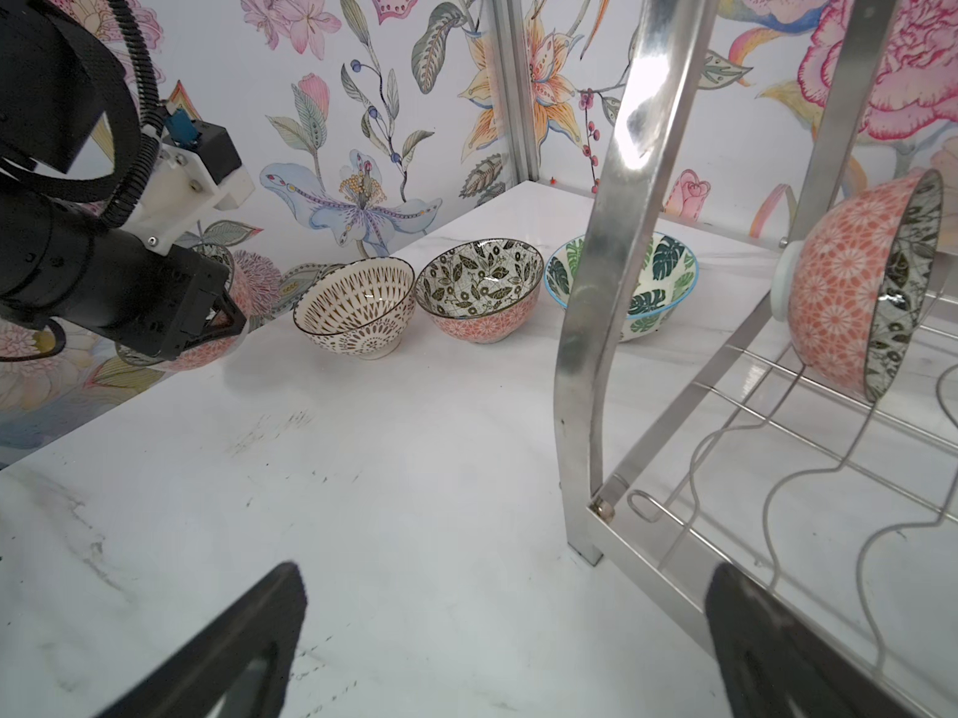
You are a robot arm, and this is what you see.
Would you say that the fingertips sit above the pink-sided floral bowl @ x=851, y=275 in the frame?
No.
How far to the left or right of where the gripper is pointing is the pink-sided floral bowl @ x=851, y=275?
About 16.8 centimeters right, I think.
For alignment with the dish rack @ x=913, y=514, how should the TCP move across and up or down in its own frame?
It's 22.1 centimeters right and 8.5 centimeters down.
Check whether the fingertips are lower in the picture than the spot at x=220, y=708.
No.
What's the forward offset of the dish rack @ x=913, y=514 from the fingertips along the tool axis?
About 10.4 centimeters.
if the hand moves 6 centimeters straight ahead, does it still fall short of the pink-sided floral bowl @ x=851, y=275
Yes.
